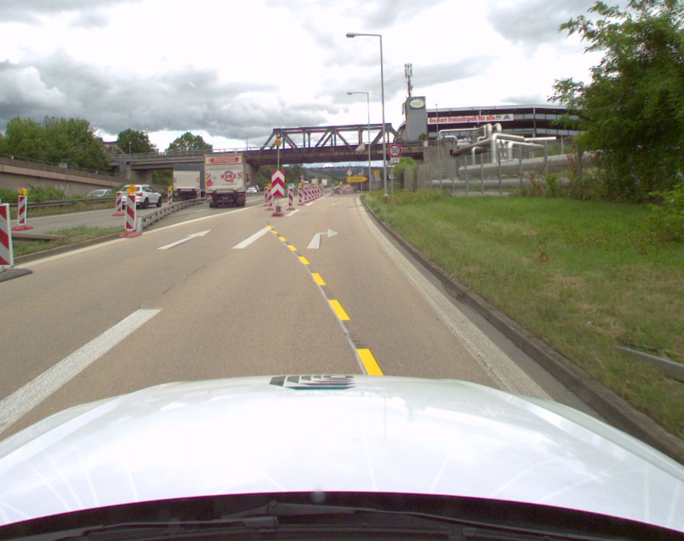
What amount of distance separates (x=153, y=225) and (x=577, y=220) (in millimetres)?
14584

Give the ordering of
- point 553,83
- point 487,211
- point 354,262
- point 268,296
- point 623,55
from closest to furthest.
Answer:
1. point 268,296
2. point 354,262
3. point 623,55
4. point 553,83
5. point 487,211

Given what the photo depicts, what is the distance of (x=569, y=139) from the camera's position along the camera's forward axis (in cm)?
1960

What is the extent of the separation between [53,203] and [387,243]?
24.5 metres

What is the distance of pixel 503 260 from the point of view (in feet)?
26.7

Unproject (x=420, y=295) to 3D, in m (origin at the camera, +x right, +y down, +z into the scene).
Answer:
(1.00, 0.29, 7.08)

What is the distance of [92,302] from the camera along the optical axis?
661 cm

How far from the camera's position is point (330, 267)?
9427 millimetres

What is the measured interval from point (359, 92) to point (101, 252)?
47.1 metres

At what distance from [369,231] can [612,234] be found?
6.78 m

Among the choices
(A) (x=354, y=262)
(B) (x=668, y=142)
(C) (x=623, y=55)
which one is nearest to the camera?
(A) (x=354, y=262)

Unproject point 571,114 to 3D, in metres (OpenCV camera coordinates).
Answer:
(6.93, -4.72, 15.57)

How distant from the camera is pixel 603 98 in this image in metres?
16.2

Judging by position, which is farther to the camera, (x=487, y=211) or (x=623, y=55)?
(x=487, y=211)

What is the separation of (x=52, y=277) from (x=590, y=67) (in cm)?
1445

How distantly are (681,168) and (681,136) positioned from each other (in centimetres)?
88

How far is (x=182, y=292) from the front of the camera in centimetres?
724

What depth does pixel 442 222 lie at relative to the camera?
15.5 meters

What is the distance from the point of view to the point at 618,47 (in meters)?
14.5

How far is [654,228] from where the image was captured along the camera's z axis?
33.6 feet

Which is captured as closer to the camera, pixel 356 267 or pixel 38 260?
pixel 356 267

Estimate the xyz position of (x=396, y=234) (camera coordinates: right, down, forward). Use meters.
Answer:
(1.40, -0.99, 13.92)

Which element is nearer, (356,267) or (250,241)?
(356,267)
